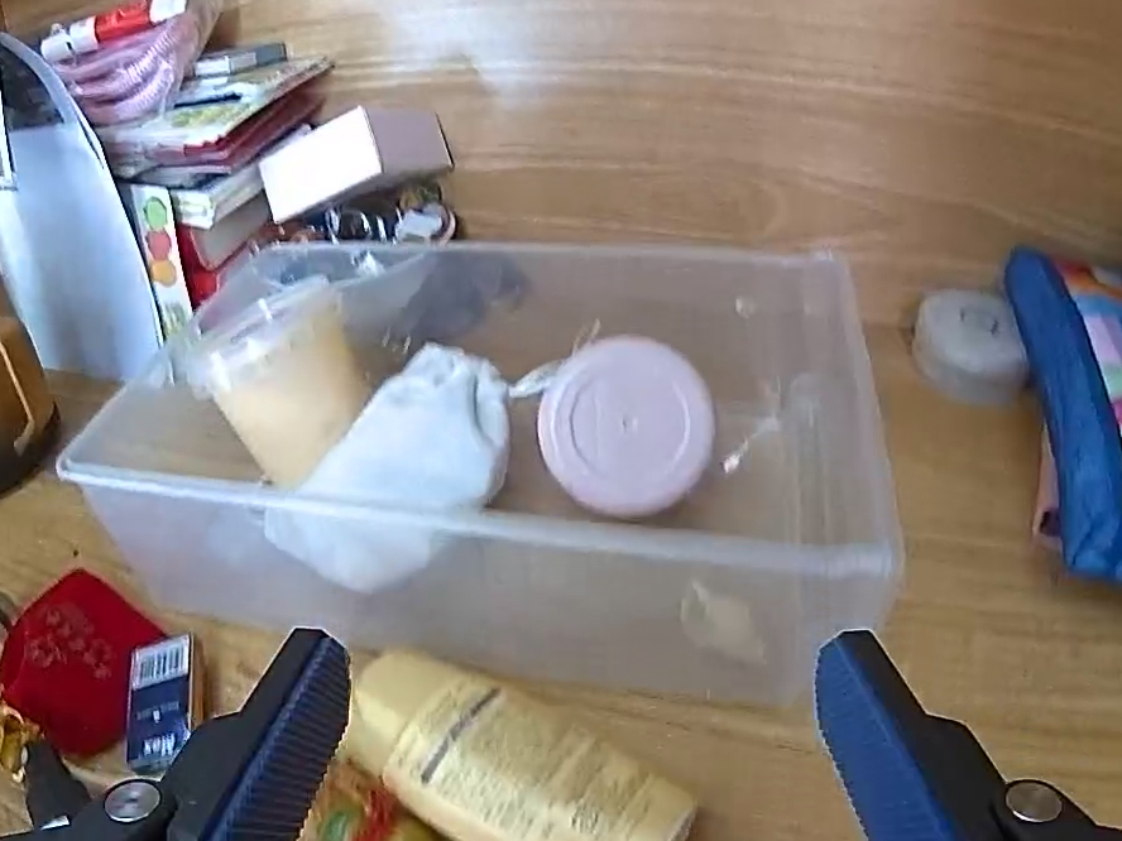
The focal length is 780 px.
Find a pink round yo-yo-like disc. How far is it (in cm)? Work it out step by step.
Location: (628, 421)
Endpoints: (538, 427), (714, 427)
Span in the image = 714 - 538 = 176 px
Physical span ≈ 5.9 cm
Depth = focal length · physical span / span in the image = 780 · 5.9 / 176 = 26.1 cm
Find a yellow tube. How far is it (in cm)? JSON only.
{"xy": [502, 774], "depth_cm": 18.8}
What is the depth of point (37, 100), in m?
0.28
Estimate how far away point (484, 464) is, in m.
0.27
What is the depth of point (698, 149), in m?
0.36
